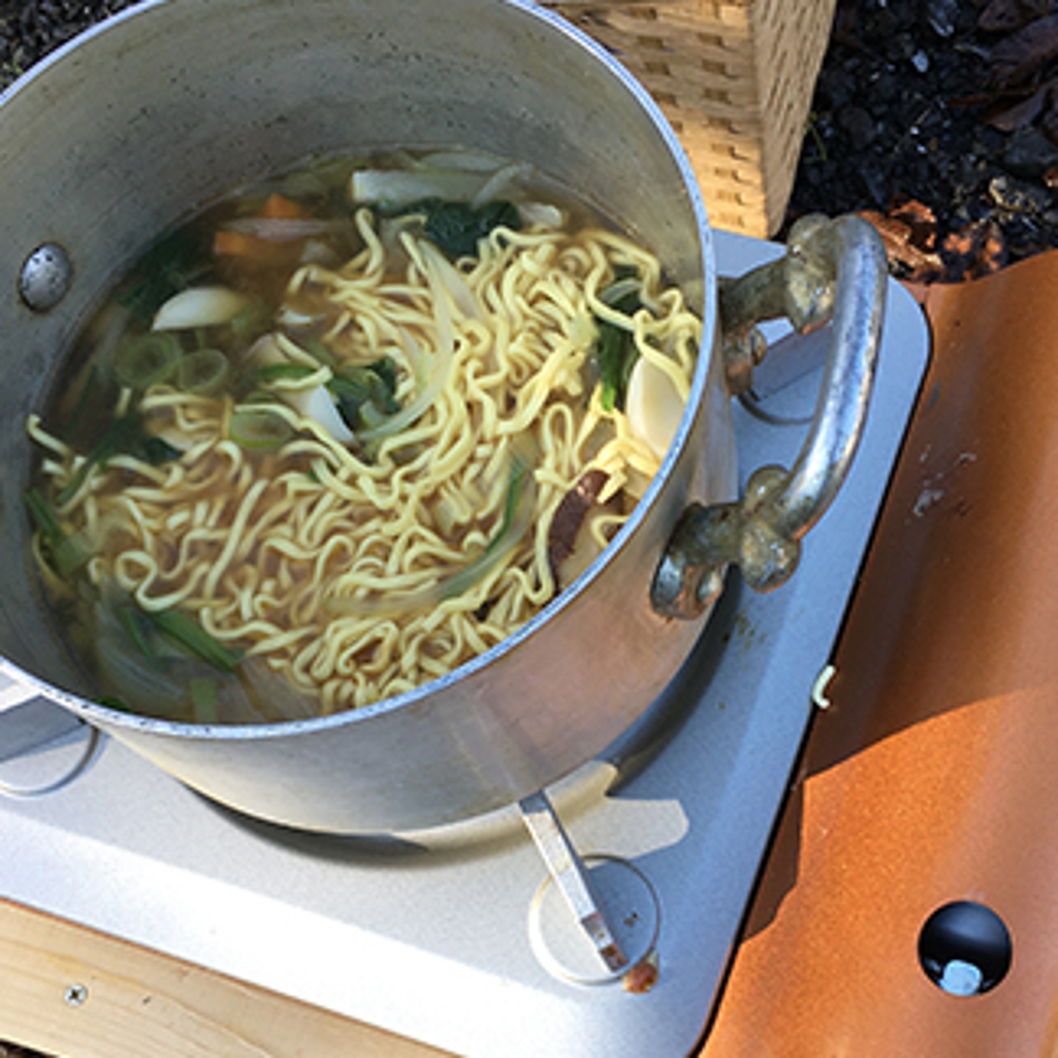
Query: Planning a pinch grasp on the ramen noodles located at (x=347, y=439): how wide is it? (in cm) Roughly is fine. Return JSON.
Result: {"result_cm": 19}
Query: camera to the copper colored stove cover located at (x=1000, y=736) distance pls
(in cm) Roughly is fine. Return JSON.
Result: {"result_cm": 45}
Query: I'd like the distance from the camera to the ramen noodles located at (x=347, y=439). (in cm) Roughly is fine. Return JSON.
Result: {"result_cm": 48}
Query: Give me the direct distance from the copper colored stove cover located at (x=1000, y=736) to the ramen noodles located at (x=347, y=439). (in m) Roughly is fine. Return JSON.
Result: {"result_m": 0.19}
